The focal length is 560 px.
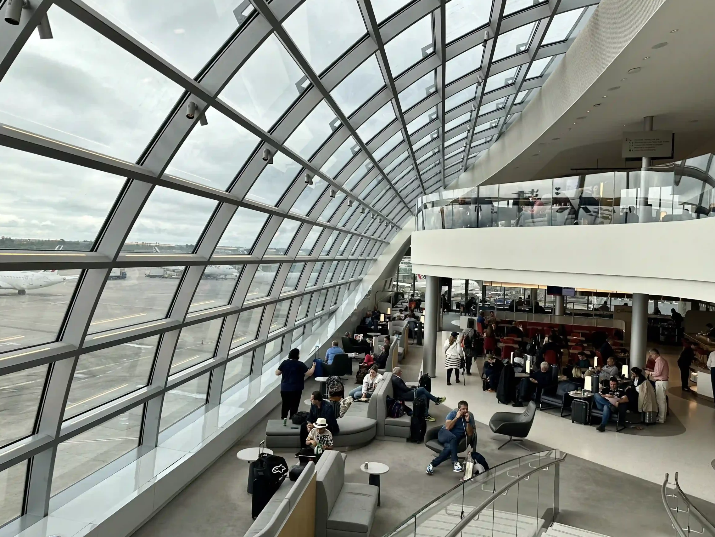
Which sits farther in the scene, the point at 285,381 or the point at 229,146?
the point at 285,381

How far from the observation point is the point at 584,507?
28.7ft

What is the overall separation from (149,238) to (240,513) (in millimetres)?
4481

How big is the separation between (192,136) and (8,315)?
3362 mm

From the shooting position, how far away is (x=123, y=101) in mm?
6505

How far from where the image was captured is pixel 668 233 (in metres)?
10.7

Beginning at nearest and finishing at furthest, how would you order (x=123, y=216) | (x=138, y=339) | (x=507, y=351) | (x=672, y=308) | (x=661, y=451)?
(x=123, y=216), (x=138, y=339), (x=661, y=451), (x=507, y=351), (x=672, y=308)

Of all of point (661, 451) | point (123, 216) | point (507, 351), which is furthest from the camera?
point (507, 351)

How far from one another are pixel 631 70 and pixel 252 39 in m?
6.79

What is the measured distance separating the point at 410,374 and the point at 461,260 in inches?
217

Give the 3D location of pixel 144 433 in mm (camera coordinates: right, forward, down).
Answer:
(-3996, 10536, 3086)

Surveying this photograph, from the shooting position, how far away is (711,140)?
15221 mm

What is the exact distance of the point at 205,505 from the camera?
8.64 meters

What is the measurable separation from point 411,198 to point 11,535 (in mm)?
23775

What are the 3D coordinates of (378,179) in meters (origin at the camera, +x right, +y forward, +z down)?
(0.74, 19.09, -3.05)

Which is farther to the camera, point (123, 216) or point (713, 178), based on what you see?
point (713, 178)

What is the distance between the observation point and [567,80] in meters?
12.2

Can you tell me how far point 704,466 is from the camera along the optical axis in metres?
10.5

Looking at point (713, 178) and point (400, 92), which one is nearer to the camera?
point (713, 178)

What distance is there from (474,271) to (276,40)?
10057 mm

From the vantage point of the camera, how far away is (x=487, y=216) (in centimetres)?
1516

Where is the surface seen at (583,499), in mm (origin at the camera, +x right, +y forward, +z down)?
(3681, 9050, 3754)

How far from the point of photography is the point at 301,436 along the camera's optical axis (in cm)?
1106
